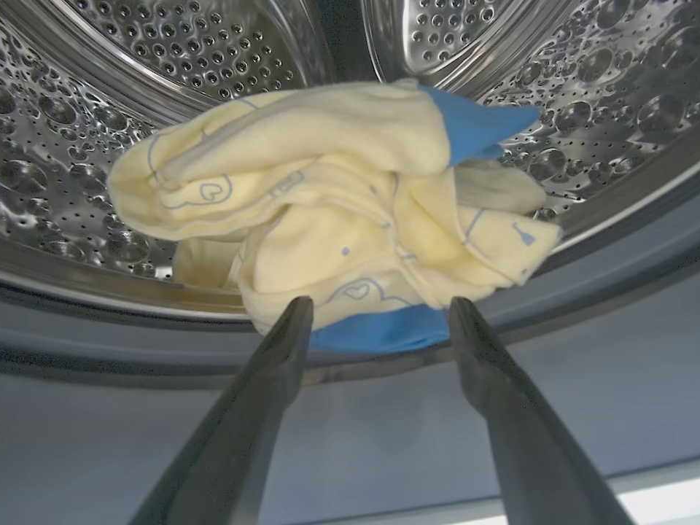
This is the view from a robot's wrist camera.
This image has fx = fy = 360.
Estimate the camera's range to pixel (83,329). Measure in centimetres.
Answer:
Approx. 12.5cm
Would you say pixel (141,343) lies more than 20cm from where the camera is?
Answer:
No
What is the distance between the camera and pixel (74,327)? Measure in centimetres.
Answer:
Approx. 12.3cm
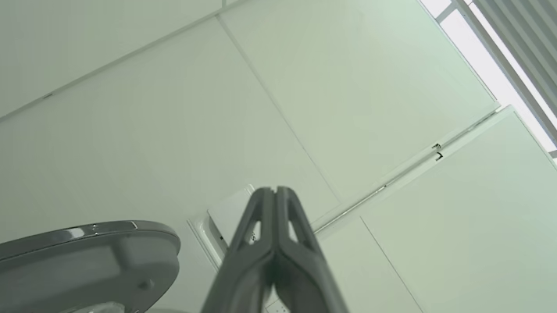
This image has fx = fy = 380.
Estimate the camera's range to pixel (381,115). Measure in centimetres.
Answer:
Approx. 136.6cm
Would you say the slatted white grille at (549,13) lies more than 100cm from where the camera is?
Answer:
Yes
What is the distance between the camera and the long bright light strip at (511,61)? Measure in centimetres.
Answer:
Approx. 203.2cm
